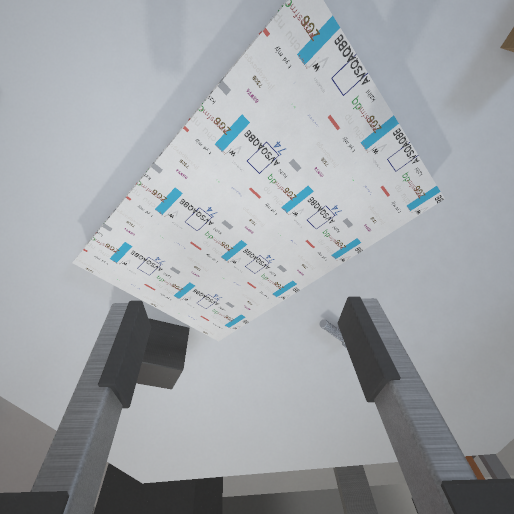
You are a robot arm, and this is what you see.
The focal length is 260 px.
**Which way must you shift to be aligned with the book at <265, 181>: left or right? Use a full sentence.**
Compared with the jaws, the book at <265, 181> is off to the right.

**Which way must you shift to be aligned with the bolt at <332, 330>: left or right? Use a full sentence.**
Compared with the jaws, the bolt at <332, 330> is off to the right.

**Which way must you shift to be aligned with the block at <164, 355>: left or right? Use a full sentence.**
Compared with the jaws, the block at <164, 355> is off to the left.

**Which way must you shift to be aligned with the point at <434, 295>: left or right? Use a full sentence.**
Compared with the jaws, the point at <434, 295> is off to the right.

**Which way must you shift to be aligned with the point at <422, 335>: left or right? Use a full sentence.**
Compared with the jaws, the point at <422, 335> is off to the right.

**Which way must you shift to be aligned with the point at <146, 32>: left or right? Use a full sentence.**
Compared with the jaws, the point at <146, 32> is off to the left.

